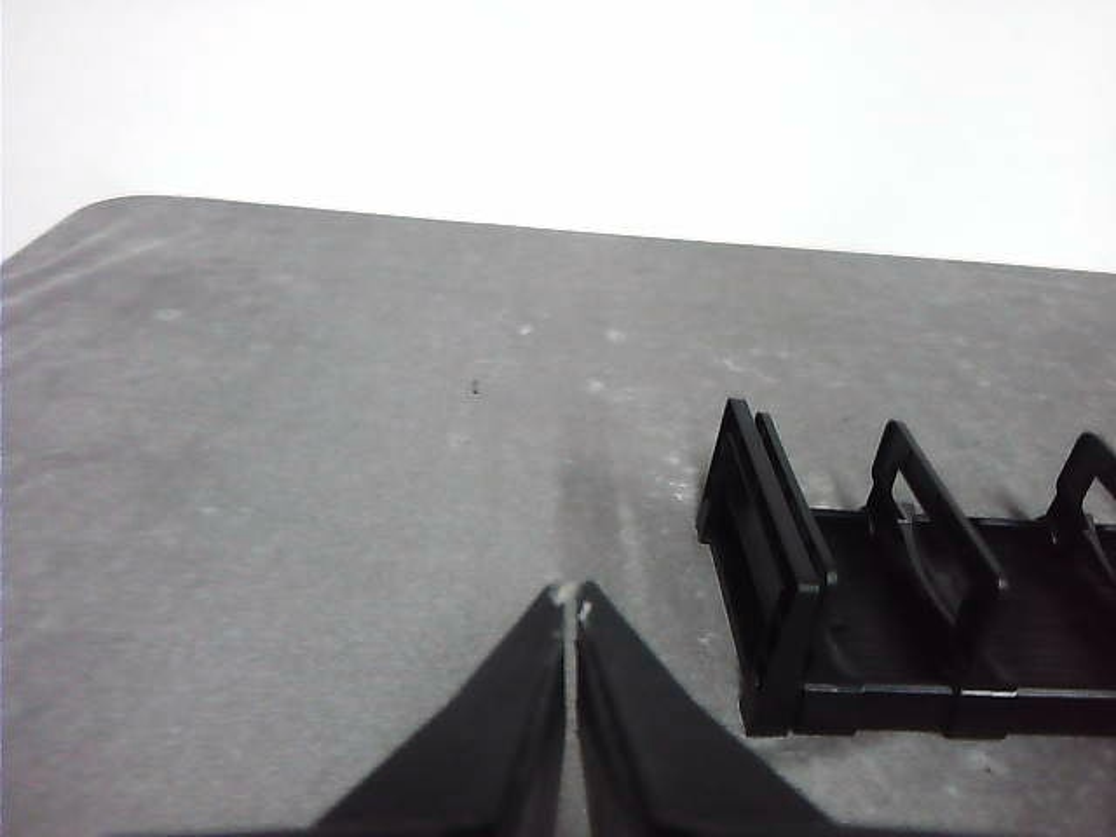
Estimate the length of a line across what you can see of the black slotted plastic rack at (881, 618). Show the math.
True size ≈ 12.1 cm
Edge pixels: (905, 727), (908, 429)
Apparent size = √((908 - 905)² + (727 - 429)²) = 298 px
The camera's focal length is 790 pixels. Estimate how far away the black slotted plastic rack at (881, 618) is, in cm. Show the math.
Distance = focal length · true size / apparent size = 790 · 12.1 / 298 = 32.1 cm
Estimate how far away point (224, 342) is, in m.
0.502
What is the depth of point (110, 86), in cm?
64.5
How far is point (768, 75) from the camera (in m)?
0.642
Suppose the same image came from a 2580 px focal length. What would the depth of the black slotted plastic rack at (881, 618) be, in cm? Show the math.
Distance = focal length · true size / apparent size = 2580 · 12.1 / 298 = 104.8 cm
